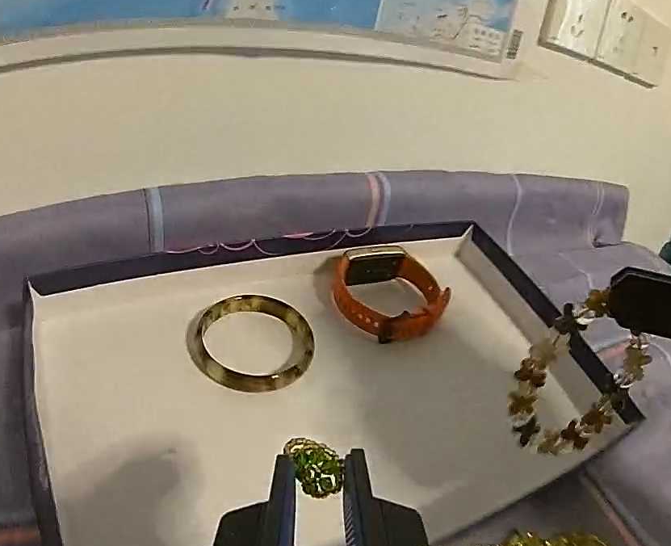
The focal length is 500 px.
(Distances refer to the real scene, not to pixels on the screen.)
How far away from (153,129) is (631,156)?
59.3 cm

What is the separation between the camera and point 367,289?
1.019ft

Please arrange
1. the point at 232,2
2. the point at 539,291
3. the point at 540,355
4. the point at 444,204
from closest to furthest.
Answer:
the point at 540,355, the point at 232,2, the point at 539,291, the point at 444,204

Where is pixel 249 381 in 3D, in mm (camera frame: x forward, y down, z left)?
(230, 52, 41)

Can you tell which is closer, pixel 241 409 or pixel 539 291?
pixel 241 409

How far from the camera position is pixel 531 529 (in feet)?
0.67

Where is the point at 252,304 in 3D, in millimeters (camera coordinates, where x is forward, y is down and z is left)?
(272, 17, 46)

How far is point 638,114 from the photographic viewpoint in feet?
1.73

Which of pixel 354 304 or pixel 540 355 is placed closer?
pixel 540 355

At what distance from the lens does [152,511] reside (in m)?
0.17

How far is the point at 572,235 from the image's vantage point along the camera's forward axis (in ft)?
1.77

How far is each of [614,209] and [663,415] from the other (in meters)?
0.37

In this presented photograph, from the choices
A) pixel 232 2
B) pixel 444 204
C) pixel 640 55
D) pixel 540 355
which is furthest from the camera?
pixel 640 55

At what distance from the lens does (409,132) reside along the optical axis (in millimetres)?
390

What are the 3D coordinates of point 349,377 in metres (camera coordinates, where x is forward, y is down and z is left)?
(0.253, 0.054, -0.007)

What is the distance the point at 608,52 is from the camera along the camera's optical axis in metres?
0.43

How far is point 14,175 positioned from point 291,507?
27.2 cm

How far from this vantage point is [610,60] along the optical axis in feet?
1.45

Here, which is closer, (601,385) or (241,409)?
(241,409)

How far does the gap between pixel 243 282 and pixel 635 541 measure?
0.880ft

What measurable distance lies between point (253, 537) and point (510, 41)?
42.5 centimetres

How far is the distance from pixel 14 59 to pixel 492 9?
345 millimetres

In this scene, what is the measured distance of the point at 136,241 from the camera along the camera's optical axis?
0.975 feet
